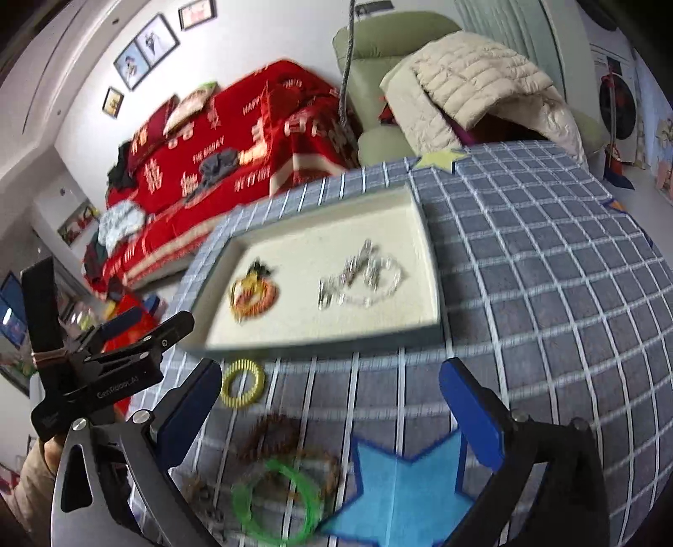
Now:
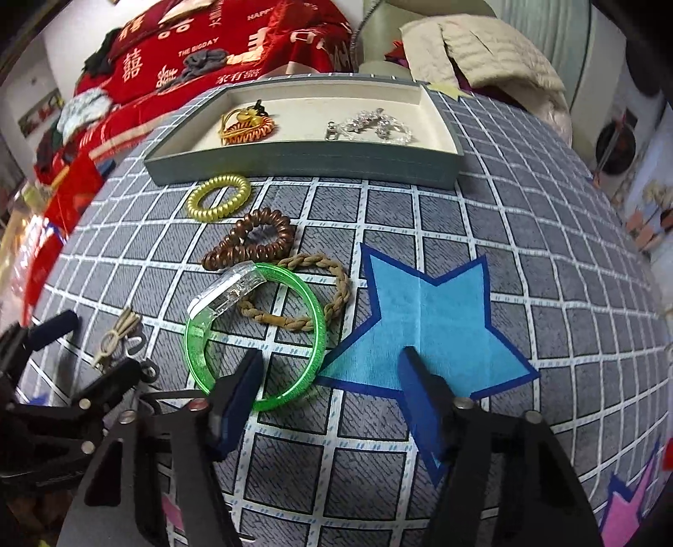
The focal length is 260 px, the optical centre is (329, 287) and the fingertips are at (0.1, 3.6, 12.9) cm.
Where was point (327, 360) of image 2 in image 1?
[325, 520]
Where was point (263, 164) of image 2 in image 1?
[270, 351]
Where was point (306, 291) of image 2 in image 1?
[302, 489]
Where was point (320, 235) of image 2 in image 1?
[318, 428]
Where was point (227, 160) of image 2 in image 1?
[241, 349]
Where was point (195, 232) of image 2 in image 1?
[231, 417]
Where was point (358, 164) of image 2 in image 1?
[346, 344]
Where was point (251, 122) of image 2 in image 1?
[254, 290]
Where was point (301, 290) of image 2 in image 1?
[301, 489]
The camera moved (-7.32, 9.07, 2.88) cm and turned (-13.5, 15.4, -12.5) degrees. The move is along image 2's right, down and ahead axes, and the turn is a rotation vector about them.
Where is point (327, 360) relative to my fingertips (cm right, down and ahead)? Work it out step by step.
Same point in image 1: (325, 520)
Lens distortion: too large to triangulate
Depth by eye ≈ 12.7 cm
Right of the camera = (x − centre x) × depth ÷ focal length = (327 − 329) × 12.7 ÷ 260 = -0.1 cm
Down from the camera = (y − centre y) × depth ÷ focal length = (360 − 287) × 12.7 ÷ 260 = 3.6 cm
From the fingertips = (right, down, depth) − fingertips = (-0.1, 3.6, 12.7) − (0.1, 3.6, 12.9) = (-0.2, 0.0, -0.2) cm
Would closing now pinch that exact spot? yes
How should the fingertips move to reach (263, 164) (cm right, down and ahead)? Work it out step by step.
Same point in image 1: (270, 351)
Lens distortion: too large to triangulate
Depth by eye ≈ 19.0 cm
Right of the camera ≈ -5.4 cm
Down from the camera ≈ -10.1 cm
From the fingertips = (right, down, depth) − fingertips = (-5.4, -10.1, 19.0) − (0.1, 3.6, 12.9) = (-5.5, -13.7, 6.1) cm
Would closing now pinch that exact spot? no
